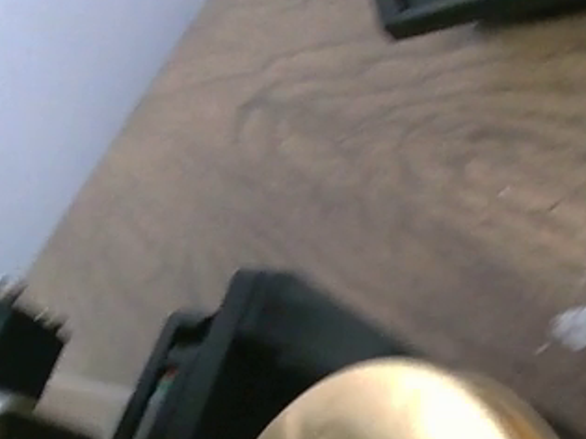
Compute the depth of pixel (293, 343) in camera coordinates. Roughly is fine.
Close to 7 in.

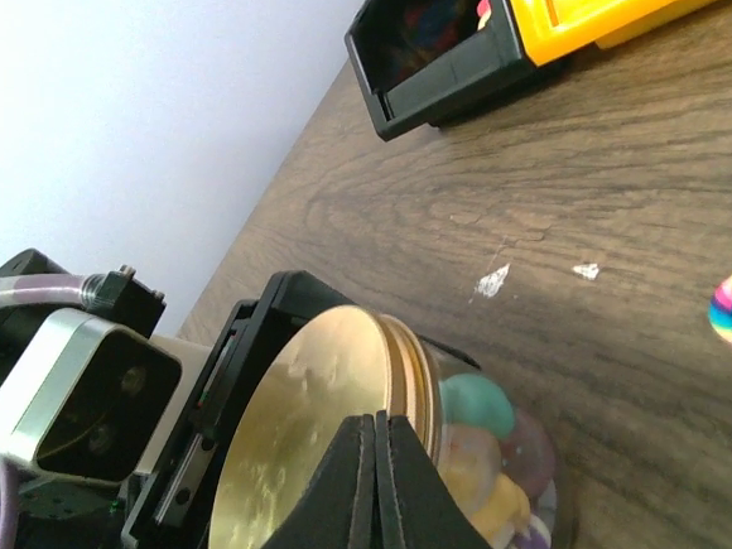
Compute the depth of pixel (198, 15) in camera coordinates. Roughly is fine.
Close to 26 in.

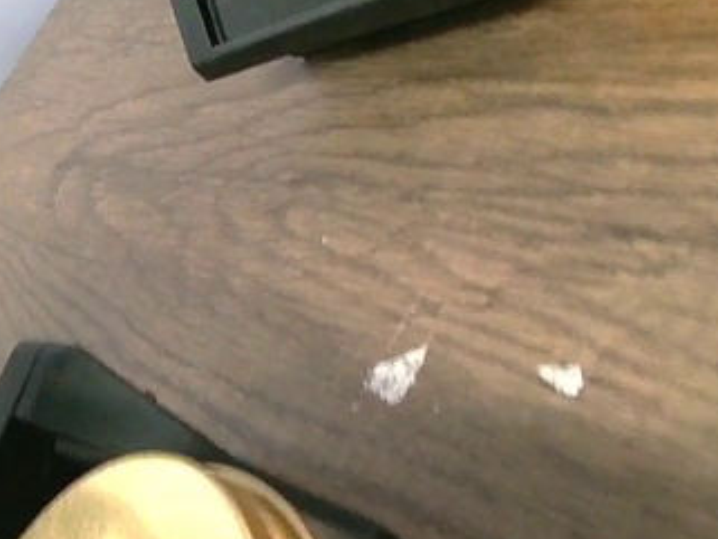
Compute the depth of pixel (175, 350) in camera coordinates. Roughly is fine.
Close to 11 in.

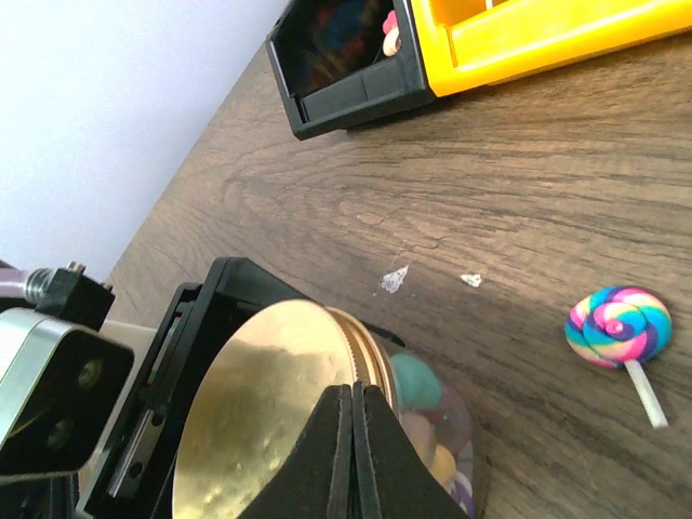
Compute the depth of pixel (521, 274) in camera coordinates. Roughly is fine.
Close to 6 in.

